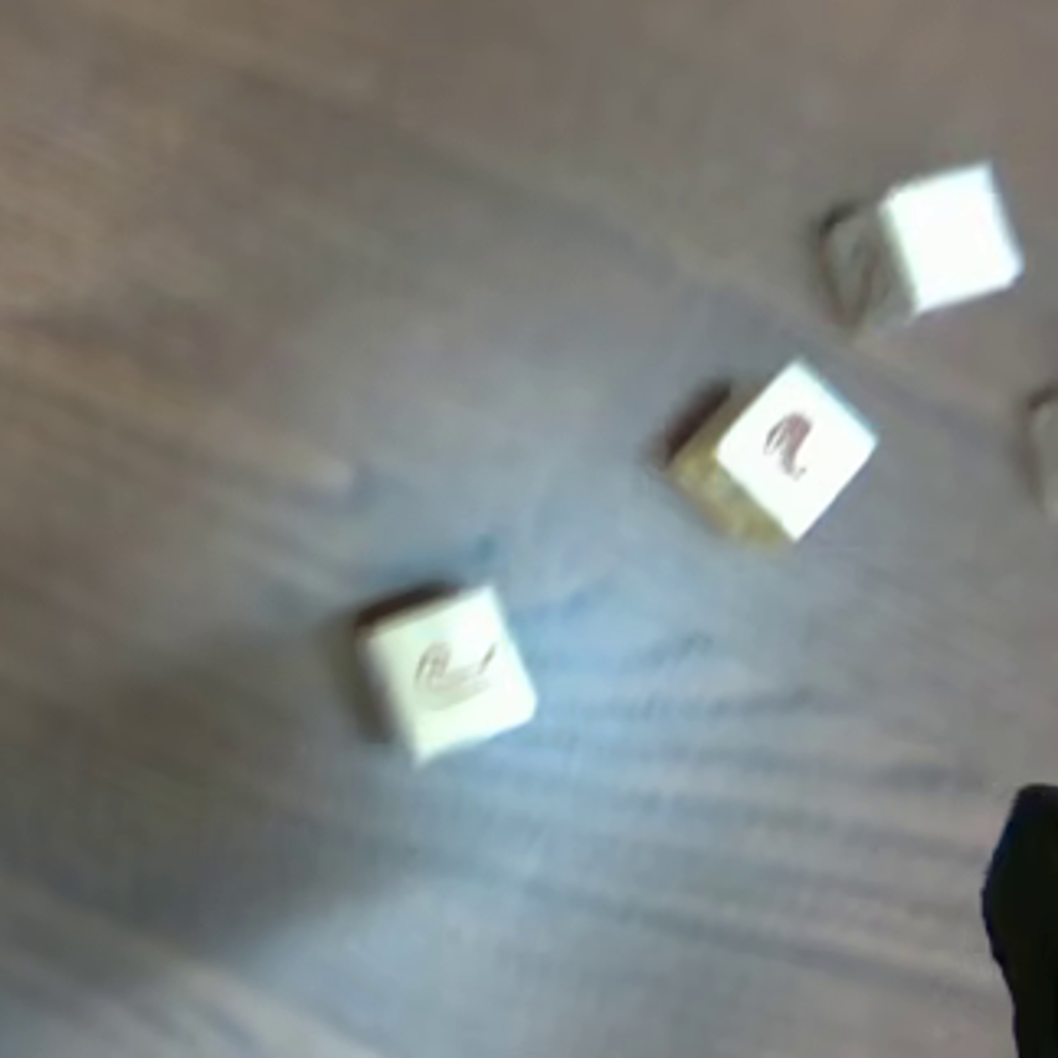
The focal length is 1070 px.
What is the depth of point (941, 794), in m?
0.282
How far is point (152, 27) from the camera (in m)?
0.275
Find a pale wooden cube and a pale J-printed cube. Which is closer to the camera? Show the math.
Pale wooden cube: pixel (440, 650), depth ≈ 23.5 cm
Pale J-printed cube: pixel (922, 250), depth ≈ 26.7 cm
Comparison: 23.5 < 26.7
Answer: pale wooden cube
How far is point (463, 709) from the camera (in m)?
0.234
